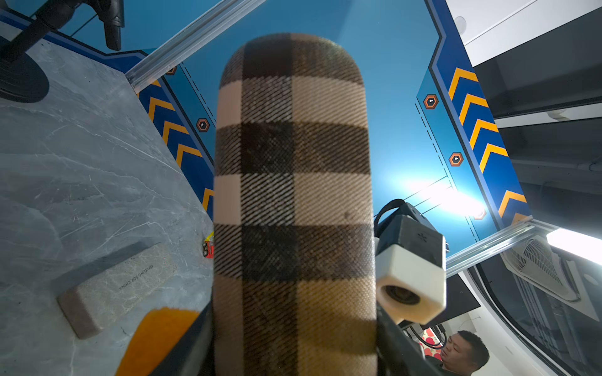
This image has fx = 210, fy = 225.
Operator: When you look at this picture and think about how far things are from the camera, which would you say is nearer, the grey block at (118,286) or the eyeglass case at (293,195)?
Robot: eyeglass case
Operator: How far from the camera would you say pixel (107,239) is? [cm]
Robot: 36.0
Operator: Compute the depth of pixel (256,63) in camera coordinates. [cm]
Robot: 7.3
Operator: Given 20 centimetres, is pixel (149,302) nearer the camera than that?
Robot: no
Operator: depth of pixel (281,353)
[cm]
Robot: 6.6
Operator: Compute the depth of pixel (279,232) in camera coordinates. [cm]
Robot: 6.7
